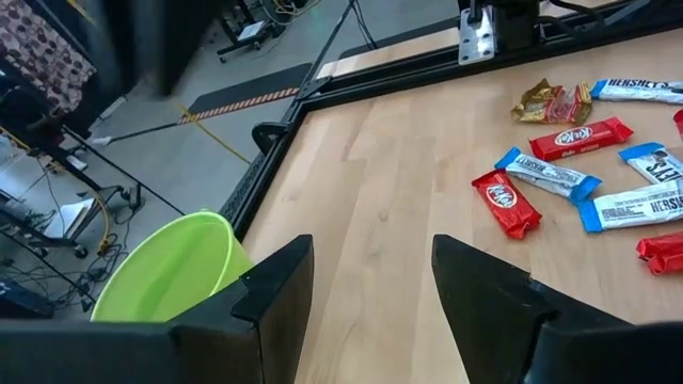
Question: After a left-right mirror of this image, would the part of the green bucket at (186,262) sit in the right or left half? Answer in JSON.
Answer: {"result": "right"}

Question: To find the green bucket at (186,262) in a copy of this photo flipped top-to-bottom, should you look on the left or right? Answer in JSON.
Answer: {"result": "left"}

